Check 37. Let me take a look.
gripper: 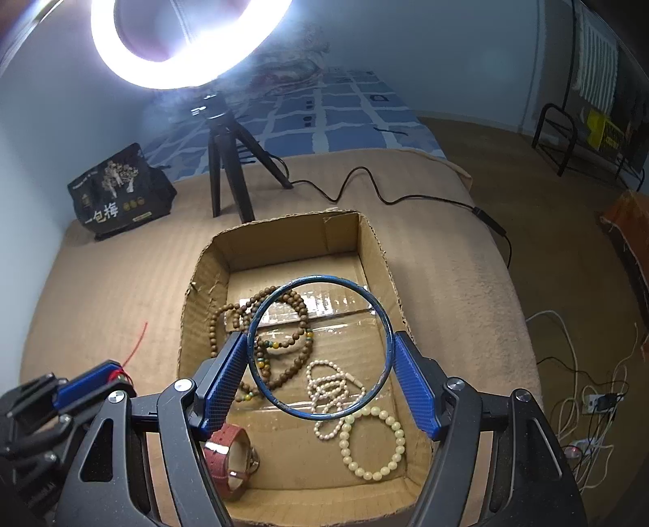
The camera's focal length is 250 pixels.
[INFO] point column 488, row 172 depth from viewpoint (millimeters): 897
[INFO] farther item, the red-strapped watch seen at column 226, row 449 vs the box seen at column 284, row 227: box
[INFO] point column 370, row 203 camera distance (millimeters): 337
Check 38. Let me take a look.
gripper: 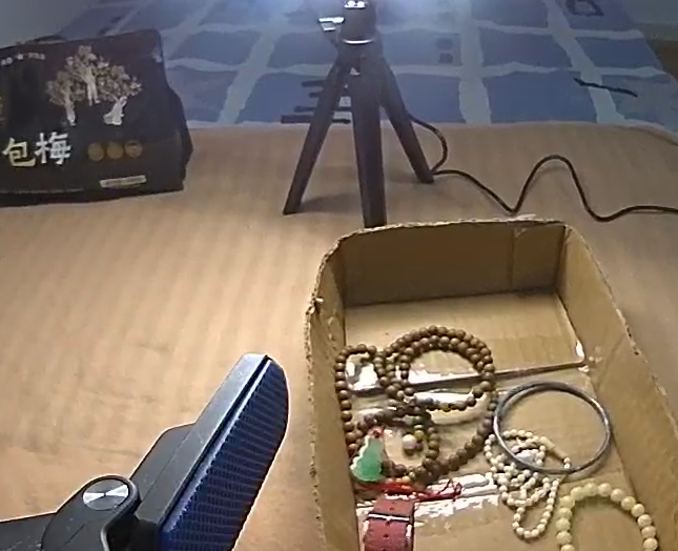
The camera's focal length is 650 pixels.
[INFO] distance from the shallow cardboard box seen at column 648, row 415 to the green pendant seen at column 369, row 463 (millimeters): 156
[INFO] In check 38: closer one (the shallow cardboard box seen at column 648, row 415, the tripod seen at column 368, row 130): shallow cardboard box
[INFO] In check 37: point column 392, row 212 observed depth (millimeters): 323
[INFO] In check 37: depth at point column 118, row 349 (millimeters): 246
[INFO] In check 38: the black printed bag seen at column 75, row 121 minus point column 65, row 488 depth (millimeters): 189
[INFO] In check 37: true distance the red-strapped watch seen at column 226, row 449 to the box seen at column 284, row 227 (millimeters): 209
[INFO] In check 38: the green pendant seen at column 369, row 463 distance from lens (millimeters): 356
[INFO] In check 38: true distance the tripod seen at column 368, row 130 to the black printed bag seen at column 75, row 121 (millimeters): 295
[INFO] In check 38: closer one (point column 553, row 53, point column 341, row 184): point column 341, row 184
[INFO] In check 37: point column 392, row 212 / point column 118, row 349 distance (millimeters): 425
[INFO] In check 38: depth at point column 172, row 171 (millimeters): 589
